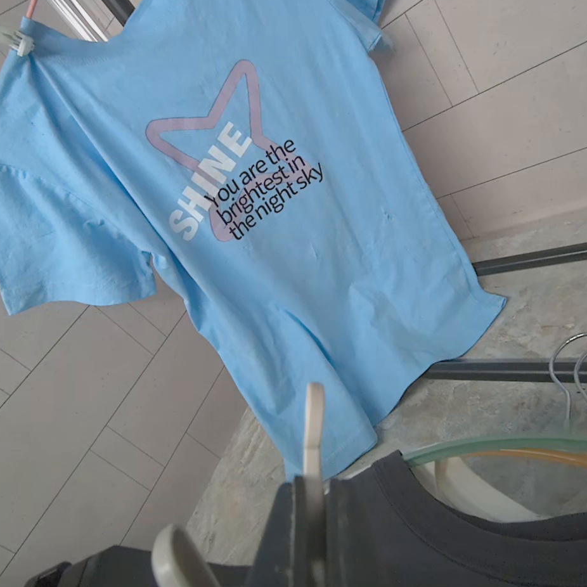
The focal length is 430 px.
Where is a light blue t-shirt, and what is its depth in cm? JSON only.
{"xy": [202, 145], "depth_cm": 46.7}
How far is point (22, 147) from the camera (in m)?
0.405
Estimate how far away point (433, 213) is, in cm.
55.9
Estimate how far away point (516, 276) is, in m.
0.576
